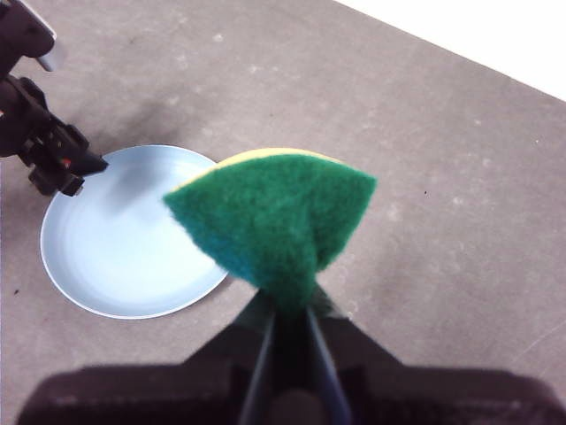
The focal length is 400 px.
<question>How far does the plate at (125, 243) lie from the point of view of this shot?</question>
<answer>41.1cm</answer>
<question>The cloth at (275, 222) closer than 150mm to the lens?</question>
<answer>yes</answer>
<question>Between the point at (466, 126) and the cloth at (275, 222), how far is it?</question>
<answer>53.9cm</answer>
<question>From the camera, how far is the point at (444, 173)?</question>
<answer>51.6cm</answer>
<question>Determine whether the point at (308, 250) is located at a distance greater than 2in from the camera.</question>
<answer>yes</answer>
